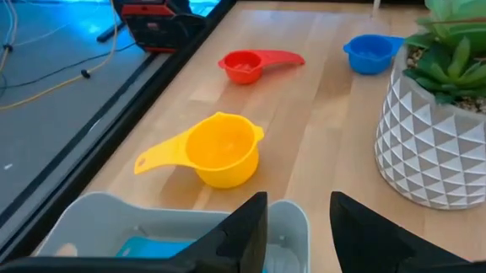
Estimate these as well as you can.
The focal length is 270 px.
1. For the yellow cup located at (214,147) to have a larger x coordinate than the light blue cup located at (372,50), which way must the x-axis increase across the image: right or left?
Left
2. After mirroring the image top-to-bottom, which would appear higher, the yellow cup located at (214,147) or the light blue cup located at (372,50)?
The yellow cup
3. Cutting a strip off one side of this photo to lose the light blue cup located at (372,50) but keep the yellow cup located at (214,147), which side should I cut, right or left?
Right
